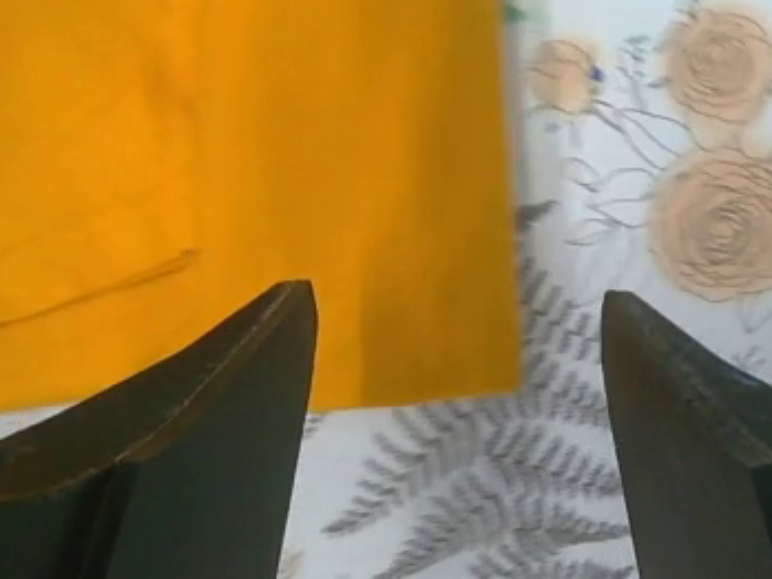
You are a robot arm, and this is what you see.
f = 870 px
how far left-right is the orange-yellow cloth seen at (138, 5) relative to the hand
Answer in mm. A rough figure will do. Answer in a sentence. It's 84 millimeters to the left.
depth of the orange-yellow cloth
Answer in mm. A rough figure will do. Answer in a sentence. The orange-yellow cloth sits about 226 millimeters away.
